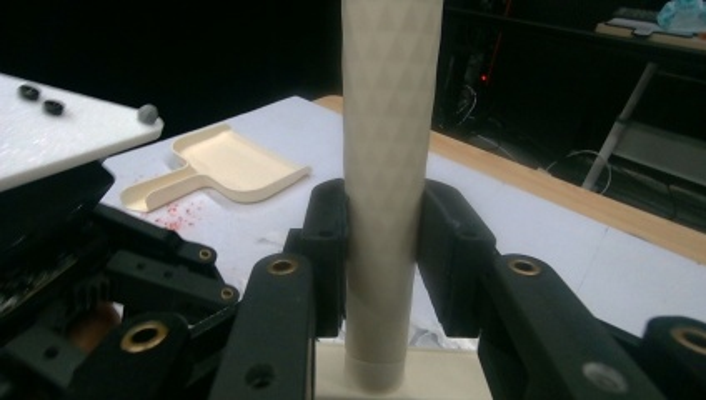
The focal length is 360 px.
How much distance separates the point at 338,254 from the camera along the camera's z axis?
76 millimetres

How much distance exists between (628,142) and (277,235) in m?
1.585

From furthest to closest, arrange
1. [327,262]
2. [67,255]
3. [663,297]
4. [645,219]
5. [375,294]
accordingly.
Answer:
[645,219], [663,297], [67,255], [375,294], [327,262]

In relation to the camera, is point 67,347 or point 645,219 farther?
point 645,219

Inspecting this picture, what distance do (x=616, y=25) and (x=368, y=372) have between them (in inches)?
50.22

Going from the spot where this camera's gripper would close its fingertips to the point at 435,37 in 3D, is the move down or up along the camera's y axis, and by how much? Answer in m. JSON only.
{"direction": "up", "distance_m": 0.042}

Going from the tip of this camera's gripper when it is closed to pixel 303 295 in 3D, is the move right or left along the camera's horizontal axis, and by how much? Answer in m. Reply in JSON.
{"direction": "left", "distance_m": 0.017}

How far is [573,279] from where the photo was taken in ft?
1.080

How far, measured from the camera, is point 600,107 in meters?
1.454

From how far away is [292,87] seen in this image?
1.292 metres

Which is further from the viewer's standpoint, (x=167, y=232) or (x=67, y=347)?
(x=167, y=232)

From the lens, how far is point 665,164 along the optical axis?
4.479 ft

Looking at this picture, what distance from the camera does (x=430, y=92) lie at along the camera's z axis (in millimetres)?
83

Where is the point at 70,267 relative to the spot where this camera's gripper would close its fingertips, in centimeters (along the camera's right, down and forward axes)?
(-10.5, 1.7, 1.0)

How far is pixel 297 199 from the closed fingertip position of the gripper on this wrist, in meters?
0.307

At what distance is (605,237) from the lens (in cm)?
37.7

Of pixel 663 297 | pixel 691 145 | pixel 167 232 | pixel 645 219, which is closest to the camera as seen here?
pixel 167 232

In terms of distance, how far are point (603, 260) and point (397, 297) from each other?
0.344m

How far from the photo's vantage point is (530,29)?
1009 millimetres

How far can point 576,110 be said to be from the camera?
5.068 ft

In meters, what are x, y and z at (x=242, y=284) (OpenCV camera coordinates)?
(-0.094, 0.072, 0.310)

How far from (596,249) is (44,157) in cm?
42.9

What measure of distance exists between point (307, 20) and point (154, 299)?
126.5 cm

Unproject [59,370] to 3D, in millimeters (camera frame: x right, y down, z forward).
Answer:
(-81, 47, 99)

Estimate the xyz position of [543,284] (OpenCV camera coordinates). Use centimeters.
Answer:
(3.5, 1.6, 6.6)

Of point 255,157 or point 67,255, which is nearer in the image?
point 67,255

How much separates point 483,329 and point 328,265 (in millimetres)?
36
